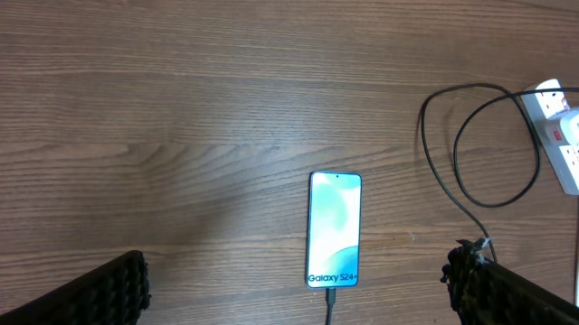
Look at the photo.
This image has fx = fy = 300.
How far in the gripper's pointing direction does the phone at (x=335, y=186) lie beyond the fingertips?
Around 11.1 inches
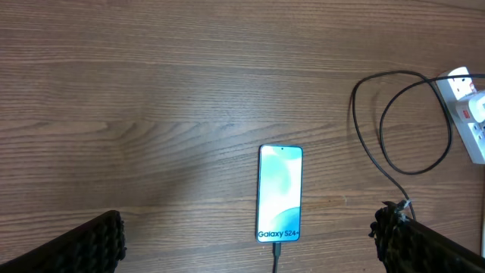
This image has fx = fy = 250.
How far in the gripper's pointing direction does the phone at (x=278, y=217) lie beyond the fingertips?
Around 9.2 inches
